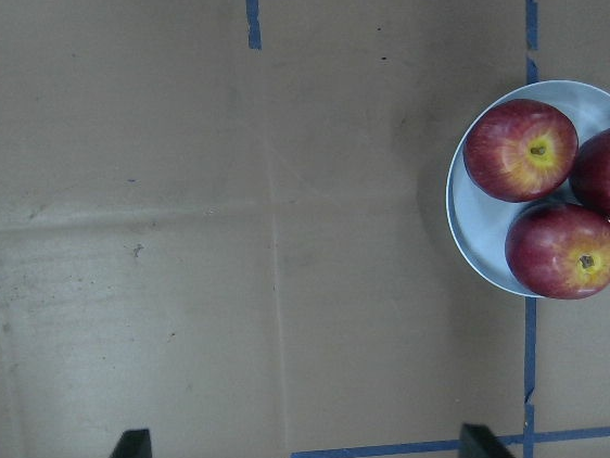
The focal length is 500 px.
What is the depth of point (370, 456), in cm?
47.7
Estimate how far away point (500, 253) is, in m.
0.445
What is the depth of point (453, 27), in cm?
42.4
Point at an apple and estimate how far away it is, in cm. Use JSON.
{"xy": [521, 145], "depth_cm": 37.1}
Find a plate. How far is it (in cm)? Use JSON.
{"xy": [481, 218], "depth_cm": 44.2}
